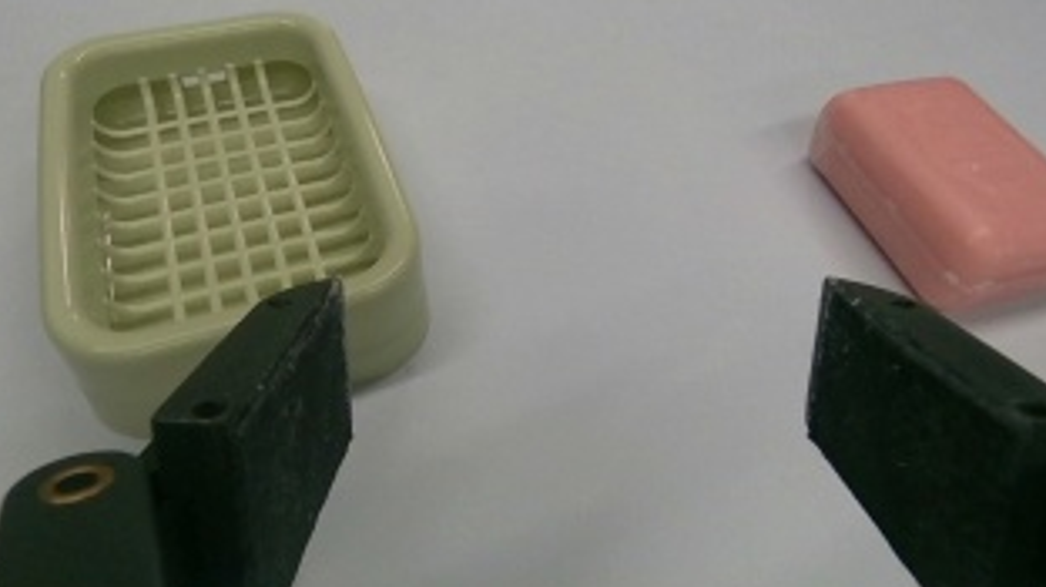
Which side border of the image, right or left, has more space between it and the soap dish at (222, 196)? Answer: Right.
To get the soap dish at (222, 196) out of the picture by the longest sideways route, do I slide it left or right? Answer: Right.
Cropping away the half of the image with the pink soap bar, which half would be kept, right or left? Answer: Left.
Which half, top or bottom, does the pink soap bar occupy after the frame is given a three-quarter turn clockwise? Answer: Top.
